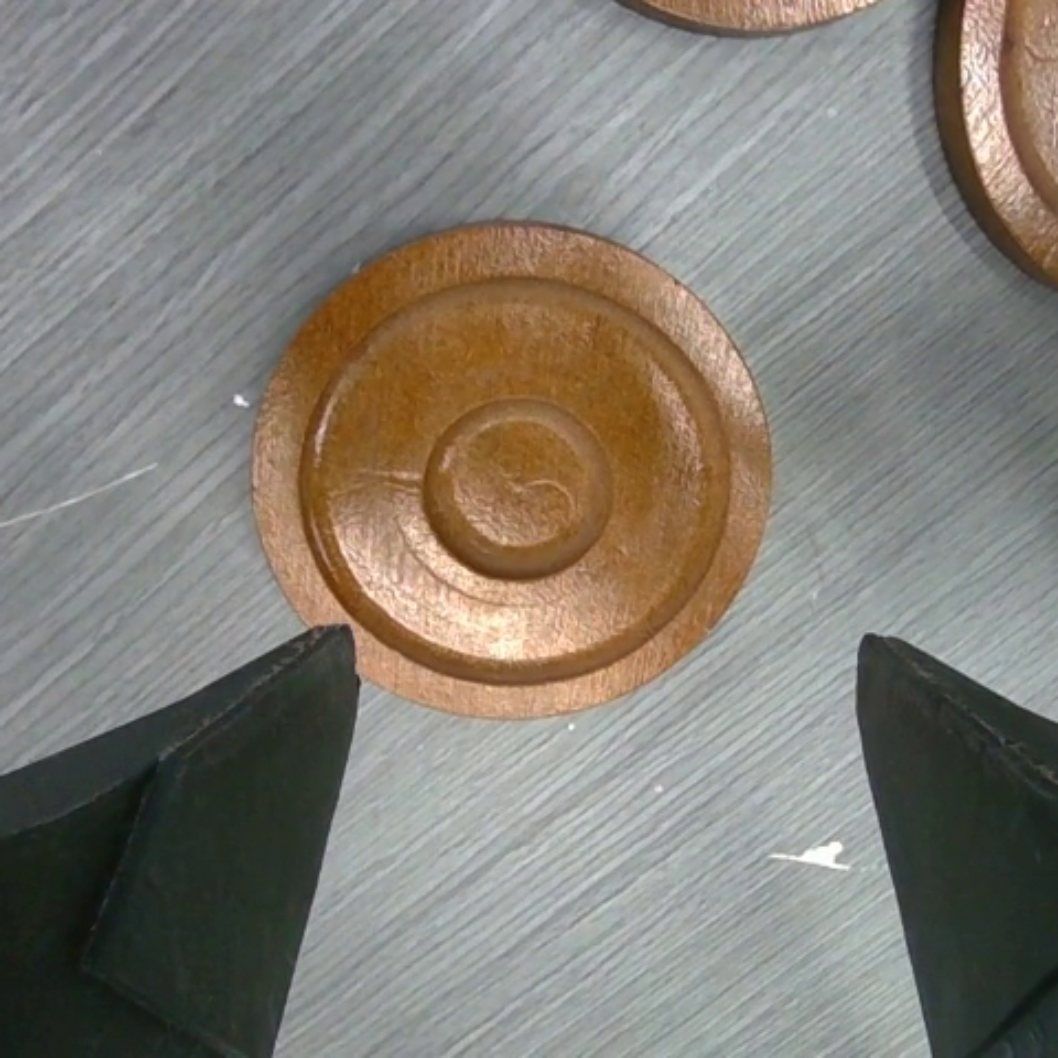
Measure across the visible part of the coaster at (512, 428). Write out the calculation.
True size ≈ 10.9 cm
Edges: (329, 300), (698, 642)
Size in pixels = √((698 − 329)² + (642 − 300)²) = 503 px
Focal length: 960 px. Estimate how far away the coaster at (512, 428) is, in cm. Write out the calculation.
Depth = focal length × true size ÷ size in pixels = 960 × 10.9 ÷ 503 = 20.8 cm
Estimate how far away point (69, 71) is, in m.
0.174
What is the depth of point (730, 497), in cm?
21.2
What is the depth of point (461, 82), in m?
0.185
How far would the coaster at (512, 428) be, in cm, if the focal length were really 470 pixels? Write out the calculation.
Depth = focal length × true size ÷ size in pixels = 470 × 10.9 ÷ 503 = 10.2 cm
